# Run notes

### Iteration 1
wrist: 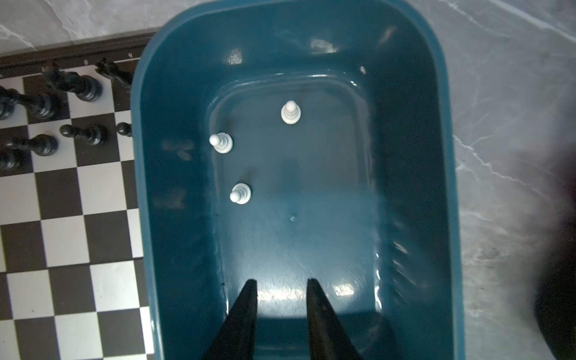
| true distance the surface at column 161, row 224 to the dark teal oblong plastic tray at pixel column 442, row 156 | 15.6 cm. |
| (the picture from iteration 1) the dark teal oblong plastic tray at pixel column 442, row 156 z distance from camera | 10.2 cm. |
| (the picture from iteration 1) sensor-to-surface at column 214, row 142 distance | 14.8 cm. |

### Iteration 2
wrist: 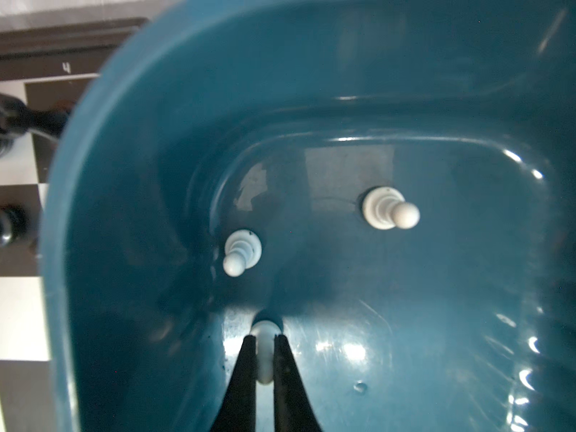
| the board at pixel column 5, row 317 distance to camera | 9.3 cm. |

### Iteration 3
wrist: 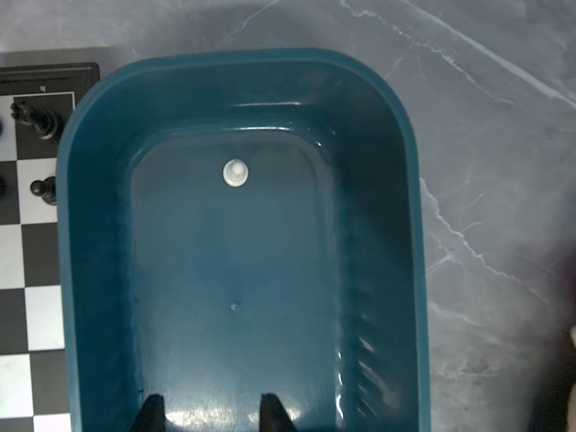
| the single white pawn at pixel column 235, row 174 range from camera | 20.3 cm. |
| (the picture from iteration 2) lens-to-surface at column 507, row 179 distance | 10.2 cm. |
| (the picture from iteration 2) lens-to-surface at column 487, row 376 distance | 11.7 cm. |
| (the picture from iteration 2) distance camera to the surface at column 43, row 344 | 9.5 cm. |
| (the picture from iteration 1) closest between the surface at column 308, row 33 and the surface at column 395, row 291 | The surface at column 308, row 33. |
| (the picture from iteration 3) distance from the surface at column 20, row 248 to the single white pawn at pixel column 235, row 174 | 13.7 cm. |
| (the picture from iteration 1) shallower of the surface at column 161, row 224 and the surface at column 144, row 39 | The surface at column 161, row 224. |
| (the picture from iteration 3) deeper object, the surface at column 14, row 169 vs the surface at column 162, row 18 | The surface at column 162, row 18. |
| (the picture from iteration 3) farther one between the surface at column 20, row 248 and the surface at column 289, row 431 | The surface at column 20, row 248. |
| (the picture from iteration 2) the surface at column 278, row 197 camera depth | 10.2 cm. |
